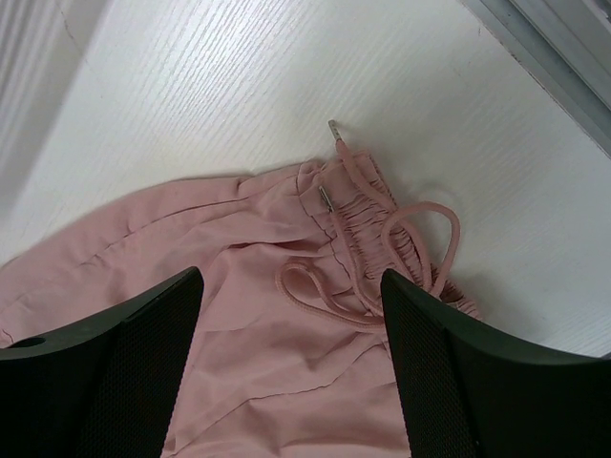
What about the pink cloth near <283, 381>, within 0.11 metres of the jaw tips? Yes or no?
No
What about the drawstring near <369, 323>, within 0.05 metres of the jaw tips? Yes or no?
No
